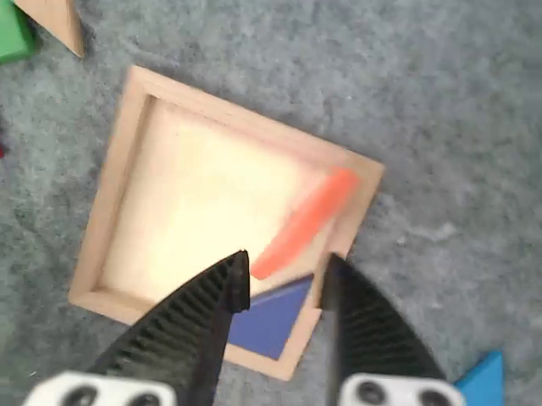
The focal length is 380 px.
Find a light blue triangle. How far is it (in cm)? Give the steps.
Location: (483, 381)
Edge pixels: (461, 378), (503, 378)
Span in pixels = 503 - 461 = 42 px
Physical span ≈ 2.1 cm
Distance = focal length × physical span / span in pixels = 380 × 2.1 / 42 = 19.0 cm
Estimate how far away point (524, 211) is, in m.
0.184
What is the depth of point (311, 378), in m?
0.208
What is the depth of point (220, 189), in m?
0.185
